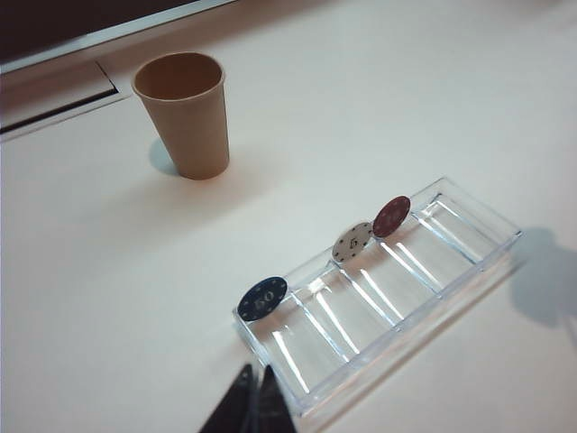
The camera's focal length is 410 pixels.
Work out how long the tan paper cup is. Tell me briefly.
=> Around 10.8 cm long.
